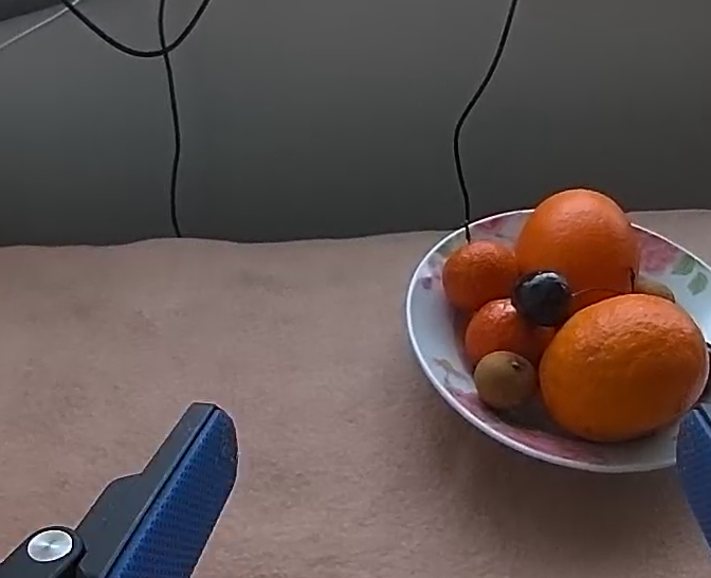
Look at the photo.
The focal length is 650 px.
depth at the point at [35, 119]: 0.473 meters.
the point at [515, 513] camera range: 0.257 meters.
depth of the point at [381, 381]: 0.316 meters.
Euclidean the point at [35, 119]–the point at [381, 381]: 0.365 meters.
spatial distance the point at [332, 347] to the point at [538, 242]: 0.116 meters.
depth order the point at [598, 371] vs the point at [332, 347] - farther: The point at [332, 347].
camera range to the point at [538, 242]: 0.307 meters.
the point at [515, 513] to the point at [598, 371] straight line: 0.073 meters.
